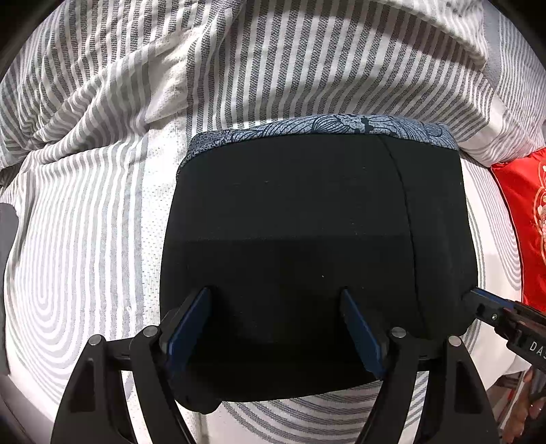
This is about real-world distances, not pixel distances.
Input: Work out how far the point at 302,403 is from the point at 343,295. Roughly is fine.
Output: 0.12 m
Input: Give the depth of the point at 295,154 relative to the camera. Roughly is fine.
Output: 0.13 m
Input: How long would a straight line from the point at 295,154 to the point at 187,263 be? Roughly is fine.
Output: 0.10 m
Input: Camera-to-point at 302,403 range? Roughly is fine.
Output: 0.14 m
